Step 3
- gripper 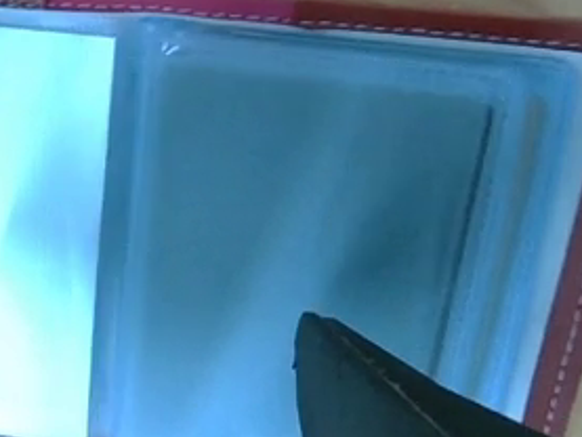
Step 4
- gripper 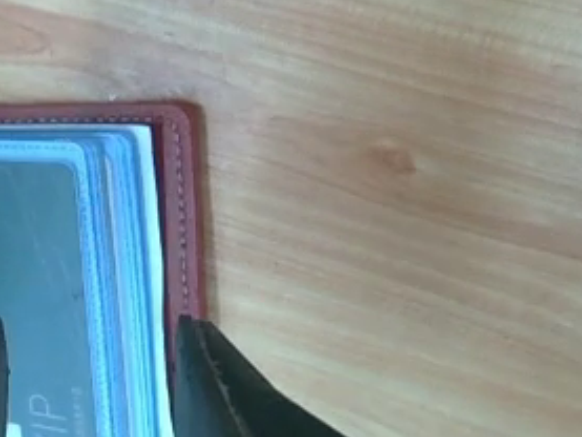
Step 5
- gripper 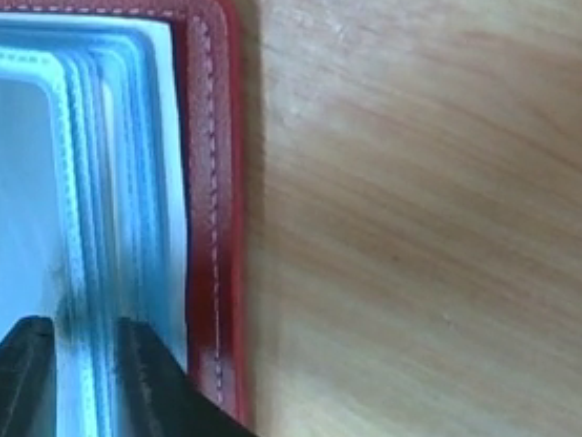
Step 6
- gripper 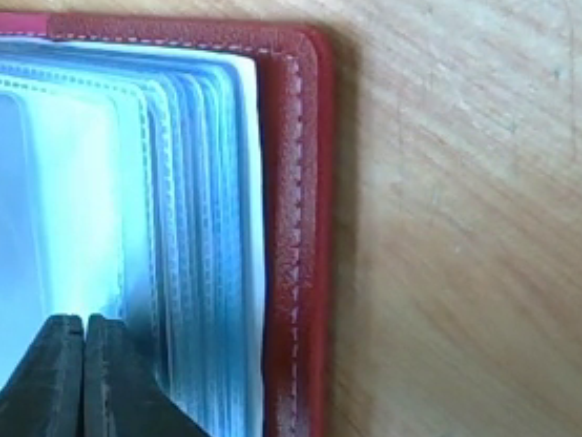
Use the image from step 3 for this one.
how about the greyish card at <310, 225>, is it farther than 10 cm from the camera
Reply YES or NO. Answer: YES
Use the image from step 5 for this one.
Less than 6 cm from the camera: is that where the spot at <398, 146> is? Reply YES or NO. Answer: NO
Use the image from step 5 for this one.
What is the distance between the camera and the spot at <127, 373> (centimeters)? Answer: 11.5 cm
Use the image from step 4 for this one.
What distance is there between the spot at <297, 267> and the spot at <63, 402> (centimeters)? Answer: 6.5 cm
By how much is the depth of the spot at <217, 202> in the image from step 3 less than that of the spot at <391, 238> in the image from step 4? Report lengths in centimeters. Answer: 3.5 cm
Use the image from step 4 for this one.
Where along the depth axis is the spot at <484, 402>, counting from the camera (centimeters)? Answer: 20.7 cm
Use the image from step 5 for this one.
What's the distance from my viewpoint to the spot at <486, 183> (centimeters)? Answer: 12.6 cm
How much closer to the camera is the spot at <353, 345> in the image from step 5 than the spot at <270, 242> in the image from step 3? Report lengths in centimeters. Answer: 2.3 cm
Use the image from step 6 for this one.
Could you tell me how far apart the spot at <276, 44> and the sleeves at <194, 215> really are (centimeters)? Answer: 2.7 cm
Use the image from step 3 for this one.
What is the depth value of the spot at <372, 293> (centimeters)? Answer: 17.0 cm
